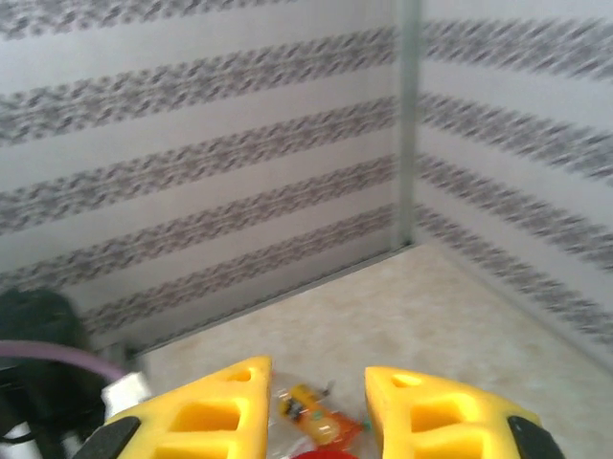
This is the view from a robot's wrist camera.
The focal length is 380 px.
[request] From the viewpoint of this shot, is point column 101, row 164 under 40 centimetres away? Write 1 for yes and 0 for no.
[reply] 0
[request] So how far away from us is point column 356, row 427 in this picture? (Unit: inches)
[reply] 20.6 inches
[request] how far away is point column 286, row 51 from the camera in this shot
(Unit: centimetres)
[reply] 67.1 centimetres
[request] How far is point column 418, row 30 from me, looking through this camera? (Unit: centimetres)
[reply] 74.6 centimetres
